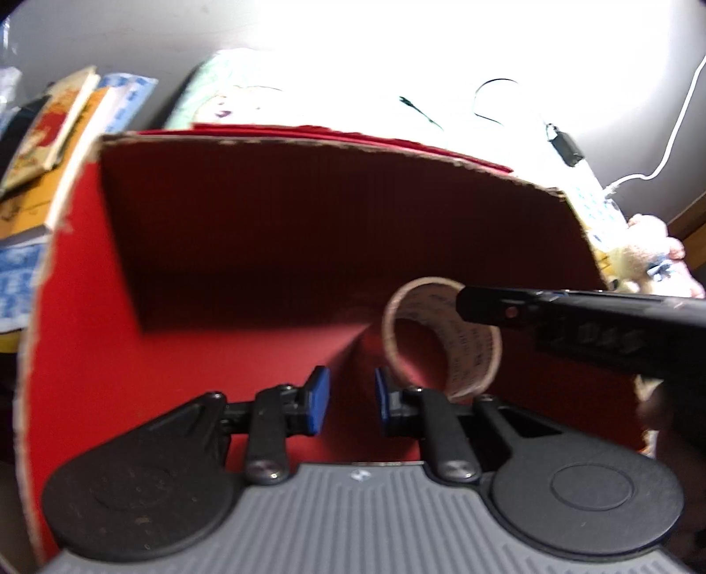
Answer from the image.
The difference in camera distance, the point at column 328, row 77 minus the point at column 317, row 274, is 16.1 centimeters.
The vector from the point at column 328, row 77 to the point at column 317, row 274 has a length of 35.1 centimeters.
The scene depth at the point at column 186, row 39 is 35.7 centimeters.
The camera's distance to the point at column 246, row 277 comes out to 23.7 centimeters.
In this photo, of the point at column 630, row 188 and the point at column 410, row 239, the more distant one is the point at column 630, row 188.
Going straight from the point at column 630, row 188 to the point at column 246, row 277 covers 116.8 centimeters.
